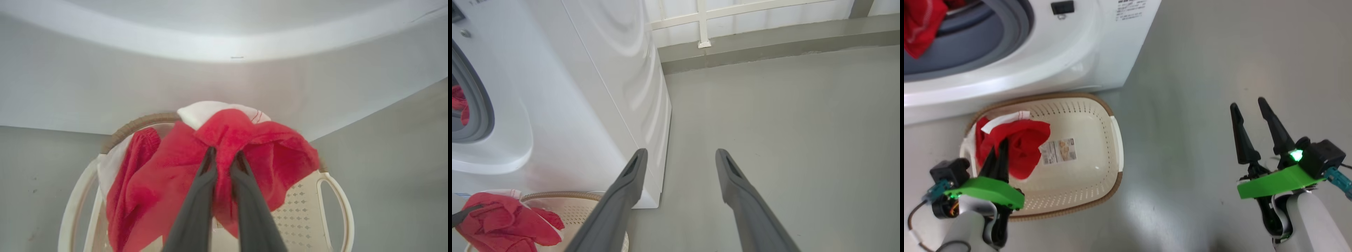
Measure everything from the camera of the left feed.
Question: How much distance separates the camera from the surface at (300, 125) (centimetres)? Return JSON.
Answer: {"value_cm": 32.1}

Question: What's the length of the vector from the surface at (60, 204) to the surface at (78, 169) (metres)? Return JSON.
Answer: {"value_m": 0.044}

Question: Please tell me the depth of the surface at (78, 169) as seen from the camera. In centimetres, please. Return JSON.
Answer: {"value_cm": 21.0}

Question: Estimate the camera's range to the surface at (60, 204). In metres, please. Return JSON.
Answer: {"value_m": 0.181}

